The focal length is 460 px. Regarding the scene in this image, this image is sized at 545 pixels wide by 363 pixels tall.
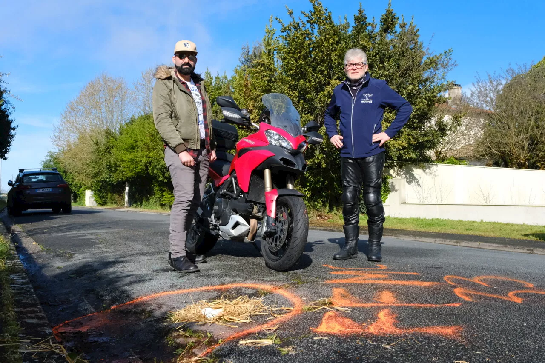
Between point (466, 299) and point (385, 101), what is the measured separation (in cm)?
242

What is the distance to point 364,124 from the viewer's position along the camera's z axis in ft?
16.2

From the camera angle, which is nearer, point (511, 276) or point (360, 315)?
point (360, 315)

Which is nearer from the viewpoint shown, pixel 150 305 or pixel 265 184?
pixel 150 305

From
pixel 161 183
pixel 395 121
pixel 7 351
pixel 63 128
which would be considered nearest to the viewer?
pixel 7 351

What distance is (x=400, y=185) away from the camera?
19.0 metres

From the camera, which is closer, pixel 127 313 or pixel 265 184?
pixel 127 313

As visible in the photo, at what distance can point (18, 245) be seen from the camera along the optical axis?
7.01 m

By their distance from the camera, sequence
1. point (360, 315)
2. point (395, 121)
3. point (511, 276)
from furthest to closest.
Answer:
point (395, 121) → point (511, 276) → point (360, 315)

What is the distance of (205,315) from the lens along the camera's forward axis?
2773 millimetres

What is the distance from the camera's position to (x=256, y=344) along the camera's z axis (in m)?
2.30

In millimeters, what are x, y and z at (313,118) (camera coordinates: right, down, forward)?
(1322, -2035, 14930)

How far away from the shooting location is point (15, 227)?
1038 centimetres

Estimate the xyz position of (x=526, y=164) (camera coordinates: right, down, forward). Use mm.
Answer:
(12787, -859, 23156)

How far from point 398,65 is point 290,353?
16.0m

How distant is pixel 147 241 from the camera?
670 centimetres

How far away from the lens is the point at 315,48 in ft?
51.0

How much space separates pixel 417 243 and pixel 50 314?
642cm

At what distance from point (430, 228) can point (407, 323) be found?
35.6 ft

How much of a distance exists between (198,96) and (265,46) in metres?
15.9

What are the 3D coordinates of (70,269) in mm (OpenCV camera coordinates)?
(-2094, 907, 4750)

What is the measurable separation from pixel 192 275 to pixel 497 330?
8.16 feet

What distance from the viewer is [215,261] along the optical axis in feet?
15.9
